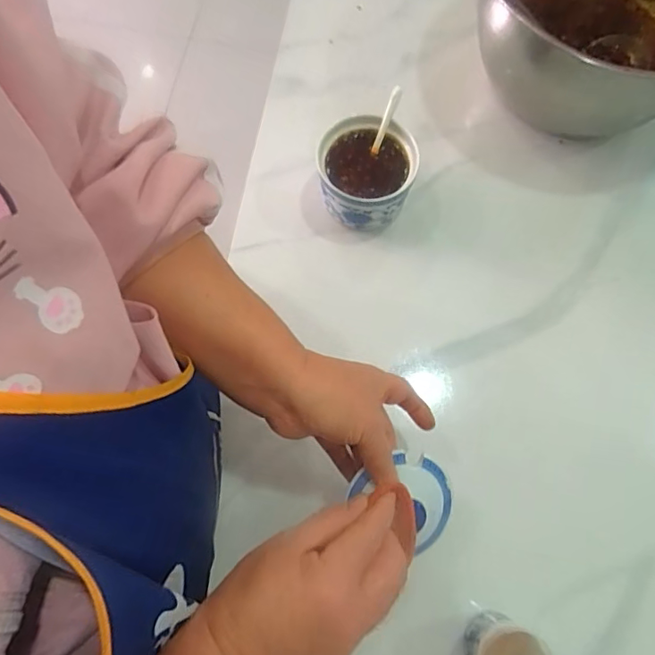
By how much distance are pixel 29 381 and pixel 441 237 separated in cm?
42.1

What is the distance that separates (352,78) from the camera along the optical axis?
1.903ft

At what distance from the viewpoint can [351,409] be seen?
1.076 feet

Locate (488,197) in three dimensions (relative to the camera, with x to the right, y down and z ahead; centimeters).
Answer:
(17.1, -13.9, 54.1)

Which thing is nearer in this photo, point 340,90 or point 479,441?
point 479,441

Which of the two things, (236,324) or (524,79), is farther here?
(524,79)

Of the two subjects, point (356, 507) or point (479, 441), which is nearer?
point (356, 507)

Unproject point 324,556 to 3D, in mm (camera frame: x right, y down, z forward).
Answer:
(-1, 128, 294)

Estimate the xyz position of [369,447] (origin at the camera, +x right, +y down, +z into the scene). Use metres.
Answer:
(0.027, 0.077, 0.335)

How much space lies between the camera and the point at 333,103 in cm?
58.9

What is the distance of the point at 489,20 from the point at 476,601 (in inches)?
20.70

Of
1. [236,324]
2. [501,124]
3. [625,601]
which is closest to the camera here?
[236,324]

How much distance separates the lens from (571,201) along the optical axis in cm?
53.2

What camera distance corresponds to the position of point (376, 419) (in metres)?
0.340

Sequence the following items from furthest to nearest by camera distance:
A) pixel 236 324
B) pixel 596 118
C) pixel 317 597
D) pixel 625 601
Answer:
pixel 596 118 > pixel 625 601 > pixel 236 324 > pixel 317 597

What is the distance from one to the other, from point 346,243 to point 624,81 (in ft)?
0.914

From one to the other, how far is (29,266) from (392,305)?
36.0 cm

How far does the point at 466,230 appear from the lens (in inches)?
20.99

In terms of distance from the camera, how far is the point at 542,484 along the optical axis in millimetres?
456

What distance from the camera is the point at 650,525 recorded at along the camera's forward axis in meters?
0.444

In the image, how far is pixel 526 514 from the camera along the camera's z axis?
44.6 cm

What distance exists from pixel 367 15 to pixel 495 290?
0.378m

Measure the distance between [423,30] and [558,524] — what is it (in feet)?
1.826
